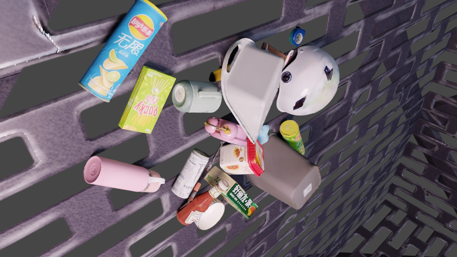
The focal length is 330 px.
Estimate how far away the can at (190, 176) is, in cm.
99.0
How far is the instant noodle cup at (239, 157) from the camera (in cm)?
106.3
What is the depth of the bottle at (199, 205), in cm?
103.9
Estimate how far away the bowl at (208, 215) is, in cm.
113.4
